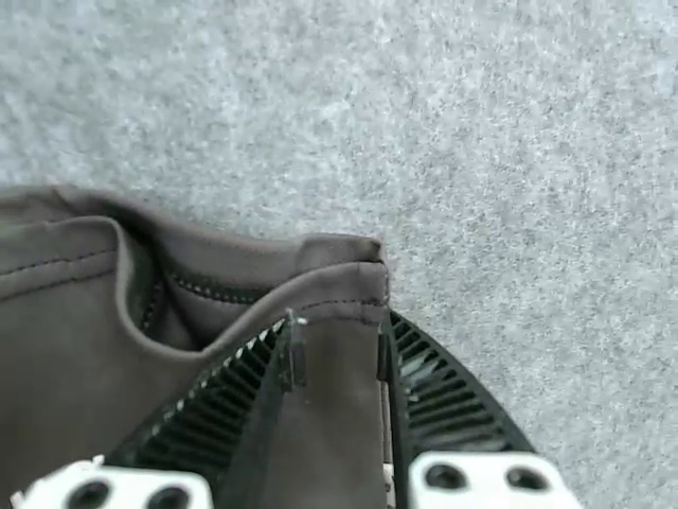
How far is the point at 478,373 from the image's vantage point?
0.176 metres

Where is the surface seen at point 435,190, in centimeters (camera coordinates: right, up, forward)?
(3.5, 1.9, 15.6)

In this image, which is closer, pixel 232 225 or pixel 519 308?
pixel 232 225

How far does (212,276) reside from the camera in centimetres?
13.3

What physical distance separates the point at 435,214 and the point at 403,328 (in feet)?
0.167

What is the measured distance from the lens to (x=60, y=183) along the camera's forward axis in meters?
0.124

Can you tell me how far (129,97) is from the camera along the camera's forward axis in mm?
126

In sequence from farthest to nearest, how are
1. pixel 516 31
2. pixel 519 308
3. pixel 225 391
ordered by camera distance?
pixel 519 308, pixel 516 31, pixel 225 391

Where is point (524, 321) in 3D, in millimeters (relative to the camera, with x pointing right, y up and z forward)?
(72, -26, 177)

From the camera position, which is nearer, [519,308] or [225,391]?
[225,391]

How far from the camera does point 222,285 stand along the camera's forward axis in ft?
0.440

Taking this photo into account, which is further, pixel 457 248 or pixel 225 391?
pixel 457 248

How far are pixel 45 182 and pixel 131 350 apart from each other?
0.159 ft

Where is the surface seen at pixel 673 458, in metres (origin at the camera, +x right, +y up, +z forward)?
(0.158, -0.095, 0.219)

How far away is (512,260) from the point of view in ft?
0.557

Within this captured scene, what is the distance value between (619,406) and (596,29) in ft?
0.483

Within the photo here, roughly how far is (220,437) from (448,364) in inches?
1.93

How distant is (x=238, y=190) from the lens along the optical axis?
13.8 cm

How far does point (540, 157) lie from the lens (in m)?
0.165

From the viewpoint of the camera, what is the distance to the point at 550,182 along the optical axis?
0.551 ft

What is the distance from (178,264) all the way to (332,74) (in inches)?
2.72

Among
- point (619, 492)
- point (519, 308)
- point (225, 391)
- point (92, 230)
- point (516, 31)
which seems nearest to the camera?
point (225, 391)

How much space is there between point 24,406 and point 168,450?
0.069 metres
